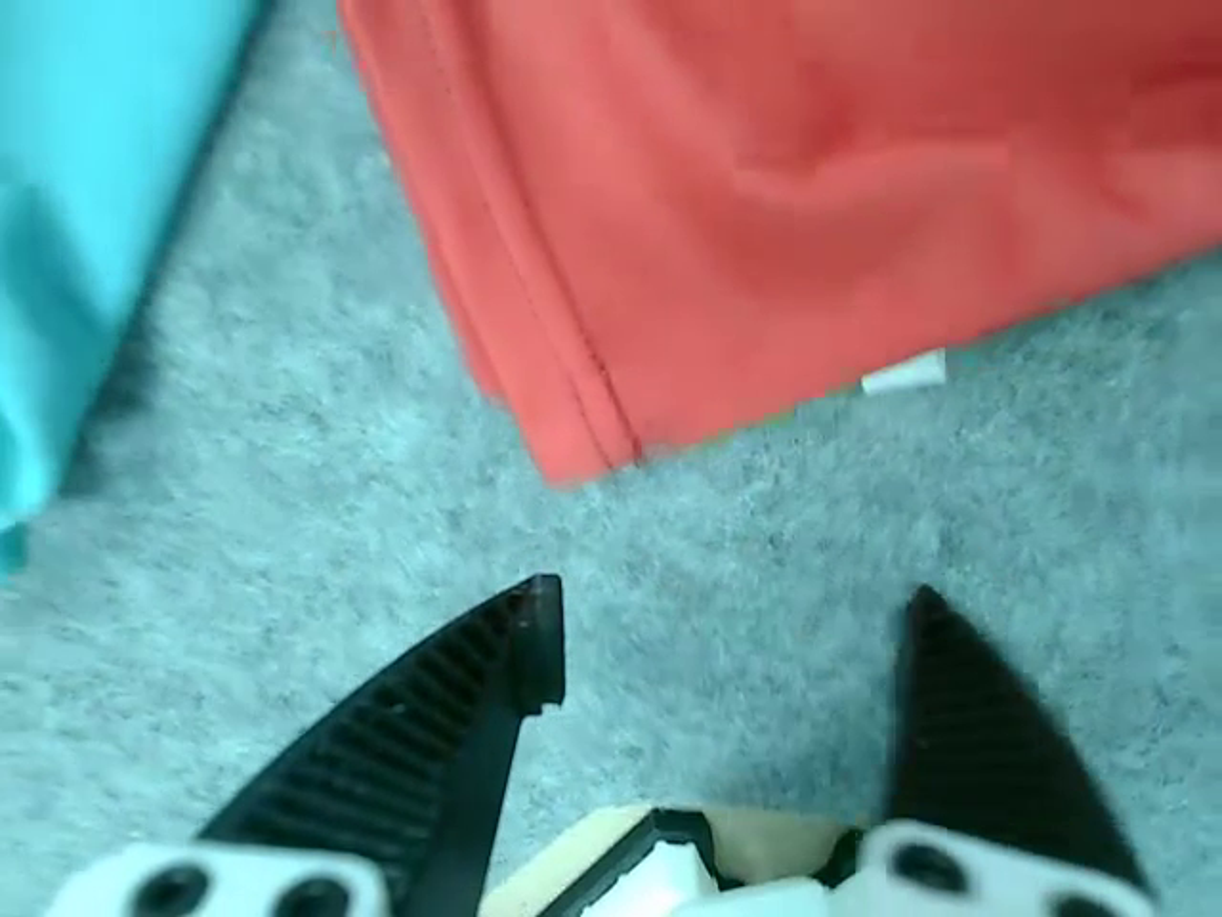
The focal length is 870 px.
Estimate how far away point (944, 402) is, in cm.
16.8
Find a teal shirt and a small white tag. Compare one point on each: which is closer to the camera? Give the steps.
Teal shirt: pixel (98, 230), depth ≈ 14.3 cm
Small white tag: pixel (904, 375), depth ≈ 16.6 cm
Comparison: 14.3 < 16.6
Answer: teal shirt
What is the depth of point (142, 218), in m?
0.14
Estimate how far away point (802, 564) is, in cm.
18.4
